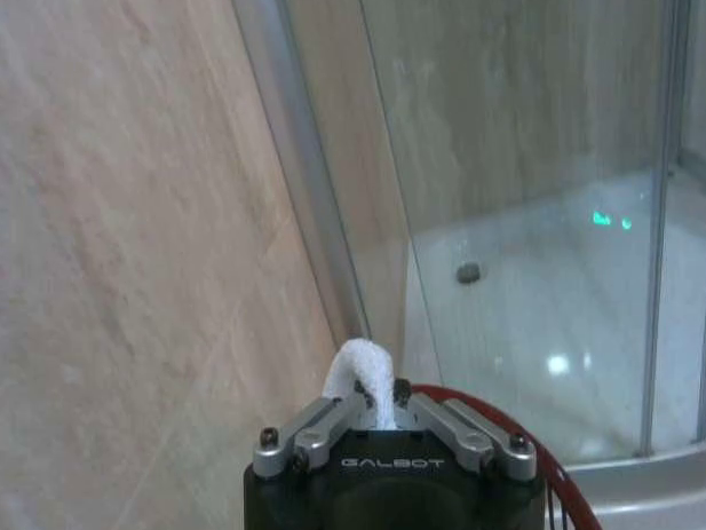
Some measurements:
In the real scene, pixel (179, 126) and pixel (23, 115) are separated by 0.089 m, point to point.
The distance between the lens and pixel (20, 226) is 0.141 m.
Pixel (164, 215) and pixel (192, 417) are 0.085 m apart.
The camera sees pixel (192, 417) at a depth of 0.209 m.
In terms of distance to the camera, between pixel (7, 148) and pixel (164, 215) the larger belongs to pixel (164, 215).
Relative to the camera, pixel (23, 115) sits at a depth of 0.148 m.
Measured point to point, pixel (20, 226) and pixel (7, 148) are 0.022 m apart.
